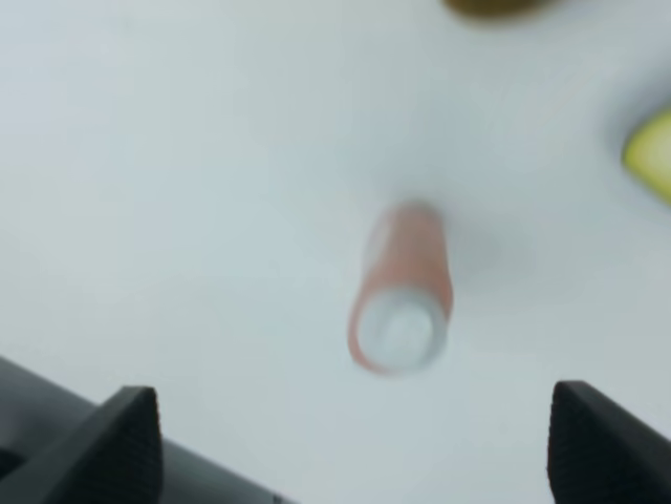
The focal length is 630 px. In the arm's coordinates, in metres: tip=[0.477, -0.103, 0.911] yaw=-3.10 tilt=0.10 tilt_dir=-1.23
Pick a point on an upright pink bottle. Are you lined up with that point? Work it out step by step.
Upright pink bottle: pixel (403, 289)
Where the gripper would land: (353, 208)
Gap right in the picture ~ 0.015 m
Gap up in the picture ~ -0.002 m
Picture right, in the arm's axes = (cos(yaw), sin(yaw)) = (cos(-3.10), sin(-3.10)) = (-0.999, -0.042)
Picture up, in the arm's axes = (-sin(yaw), cos(yaw)) = (0.042, -0.999)
Move = gap right * picture right + gap up * picture up = 0.015 * (-0.999, -0.042) + (-0.002) * (0.042, -0.999) = (-0.015, 0.001) m
Goal = tip + move = (0.477, -0.103) + (-0.015, 0.001) = (0.462, -0.102) m
Distance to move = sqrt((-0.015)**2 + 0.001**2) = 0.015 m
Lined up (within 0.02 m)? 0.015 < 0.02, so yes
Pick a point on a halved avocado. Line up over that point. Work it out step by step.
Halved avocado: pixel (654, 153)
Where the gripper would land: (353, 208)
Gap right in the picture ~ 0.119 m
Gap up in the picture ~ 0.028 m
Picture right, in the arm's axes = (cos(yaw), sin(yaw)) = (cos(-3.10), sin(-3.10)) = (-0.999, -0.042)
Picture up, in the arm's axes = (-sin(yaw), cos(yaw)) = (0.042, -0.999)
Move = gap right * picture right + gap up * picture up = 0.119 * (-0.999, -0.042) + 0.028 * (0.042, -0.999) = (-0.118, -0.033) m
Goal = tip + move = (0.477, -0.103) + (-0.118, -0.033) = (0.359, -0.136) m
Distance to move = sqrt((-0.118)**2 + (-0.033)**2) = 0.123 m
Lined up before the move (within 0.02 m)? 0.123 >= 0.02, so no
